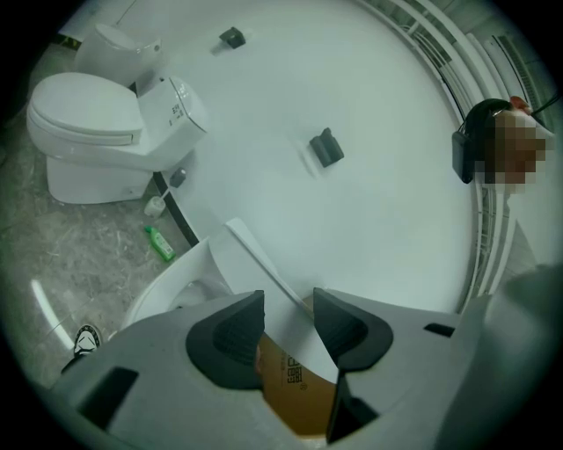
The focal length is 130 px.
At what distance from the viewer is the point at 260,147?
26.03 inches

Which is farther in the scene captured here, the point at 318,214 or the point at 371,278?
the point at 371,278

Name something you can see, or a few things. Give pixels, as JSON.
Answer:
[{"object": "green bottle", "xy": [160, 243]}]

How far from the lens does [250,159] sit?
2.230 ft

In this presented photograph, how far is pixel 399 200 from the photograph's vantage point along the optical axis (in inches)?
27.72

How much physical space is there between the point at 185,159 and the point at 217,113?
35.0 centimetres

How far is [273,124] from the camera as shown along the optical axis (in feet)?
2.05

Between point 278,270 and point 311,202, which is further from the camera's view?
point 278,270

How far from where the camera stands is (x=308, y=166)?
2.243 feet

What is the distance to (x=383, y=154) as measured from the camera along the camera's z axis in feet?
2.09

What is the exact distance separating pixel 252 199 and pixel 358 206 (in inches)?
24.41

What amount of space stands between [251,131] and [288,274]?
2.989ft

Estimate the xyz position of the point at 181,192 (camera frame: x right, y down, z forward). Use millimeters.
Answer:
(-693, -220, 735)

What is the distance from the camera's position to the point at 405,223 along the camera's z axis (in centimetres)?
74.1

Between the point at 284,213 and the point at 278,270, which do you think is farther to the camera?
the point at 278,270

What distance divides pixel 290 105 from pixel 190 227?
0.98 meters

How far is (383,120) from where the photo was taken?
577 mm

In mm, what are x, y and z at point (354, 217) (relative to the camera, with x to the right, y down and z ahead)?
(408, -51, 747)
